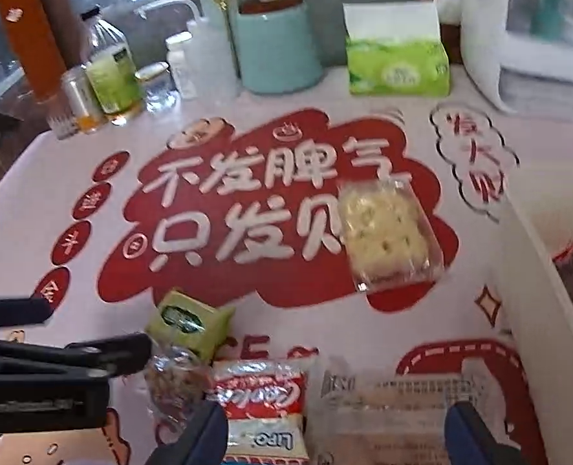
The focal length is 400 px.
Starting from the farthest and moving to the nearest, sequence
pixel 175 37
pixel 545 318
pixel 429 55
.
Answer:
1. pixel 175 37
2. pixel 429 55
3. pixel 545 318

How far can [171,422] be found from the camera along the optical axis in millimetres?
235

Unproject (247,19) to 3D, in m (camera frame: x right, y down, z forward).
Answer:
(-0.057, -0.280, 0.460)

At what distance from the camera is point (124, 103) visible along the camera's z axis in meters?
0.56

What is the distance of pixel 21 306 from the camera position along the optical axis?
20.1 cm

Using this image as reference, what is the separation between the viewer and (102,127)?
59.0 centimetres

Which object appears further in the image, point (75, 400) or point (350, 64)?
point (350, 64)

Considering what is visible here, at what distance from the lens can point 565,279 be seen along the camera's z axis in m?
0.23

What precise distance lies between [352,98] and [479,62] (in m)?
0.17

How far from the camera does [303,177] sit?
1.274 feet

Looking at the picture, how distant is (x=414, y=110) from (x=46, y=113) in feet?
1.92

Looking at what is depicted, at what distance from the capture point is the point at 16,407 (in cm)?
9.7

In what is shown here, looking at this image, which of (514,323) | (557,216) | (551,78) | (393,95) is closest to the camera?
(514,323)

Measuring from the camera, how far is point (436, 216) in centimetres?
32.4

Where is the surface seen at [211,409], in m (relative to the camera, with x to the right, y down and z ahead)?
(-0.023, 0.051, 0.106)

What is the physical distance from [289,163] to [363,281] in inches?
7.25

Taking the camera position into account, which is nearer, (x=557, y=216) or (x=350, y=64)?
(x=557, y=216)

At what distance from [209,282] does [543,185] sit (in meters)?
0.26

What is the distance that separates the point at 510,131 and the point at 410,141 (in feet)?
0.43

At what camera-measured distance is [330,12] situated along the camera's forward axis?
54.8cm

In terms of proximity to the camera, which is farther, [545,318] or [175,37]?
[175,37]

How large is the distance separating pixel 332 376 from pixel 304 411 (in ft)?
0.09

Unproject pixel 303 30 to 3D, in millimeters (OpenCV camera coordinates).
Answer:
(15, -270, 474)
